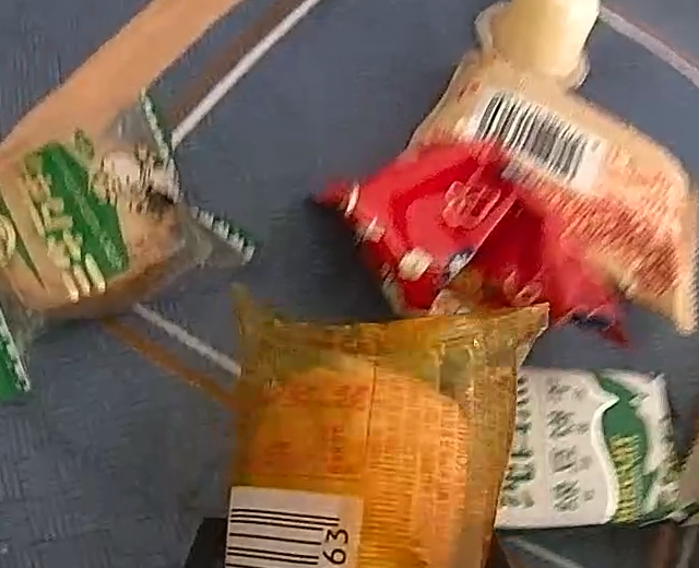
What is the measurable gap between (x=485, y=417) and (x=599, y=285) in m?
0.048

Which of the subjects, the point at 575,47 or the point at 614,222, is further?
the point at 575,47

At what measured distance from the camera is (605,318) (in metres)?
0.140

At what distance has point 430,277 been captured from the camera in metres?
0.143

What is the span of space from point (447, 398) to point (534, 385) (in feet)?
0.195

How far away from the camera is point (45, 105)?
0.191m

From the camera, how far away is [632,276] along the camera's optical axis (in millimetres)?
193

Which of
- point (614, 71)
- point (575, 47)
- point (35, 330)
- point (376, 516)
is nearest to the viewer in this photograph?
point (376, 516)

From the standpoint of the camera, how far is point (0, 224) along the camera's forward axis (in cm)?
15.0

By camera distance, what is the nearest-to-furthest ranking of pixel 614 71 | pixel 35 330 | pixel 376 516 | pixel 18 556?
1. pixel 376 516
2. pixel 18 556
3. pixel 35 330
4. pixel 614 71

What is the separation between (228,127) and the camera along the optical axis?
20.3 cm

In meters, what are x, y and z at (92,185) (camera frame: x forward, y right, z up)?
(0.163, -0.065, 0.027)

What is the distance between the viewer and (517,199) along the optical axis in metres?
0.150

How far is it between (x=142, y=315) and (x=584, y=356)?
0.426 ft

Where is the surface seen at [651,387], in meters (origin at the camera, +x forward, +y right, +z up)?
(0.168, 0.082, -0.026)

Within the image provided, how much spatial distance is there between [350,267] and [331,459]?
0.094 meters

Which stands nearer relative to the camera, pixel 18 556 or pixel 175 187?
pixel 18 556

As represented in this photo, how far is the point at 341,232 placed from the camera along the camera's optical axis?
195 millimetres

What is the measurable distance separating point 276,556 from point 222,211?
0.376 ft

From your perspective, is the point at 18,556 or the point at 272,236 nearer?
the point at 18,556

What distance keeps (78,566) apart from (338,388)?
8.5 cm

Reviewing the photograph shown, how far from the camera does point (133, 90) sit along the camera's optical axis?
0.660 ft

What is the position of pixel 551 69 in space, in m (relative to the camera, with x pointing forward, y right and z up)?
(0.241, 0.076, 0.083)
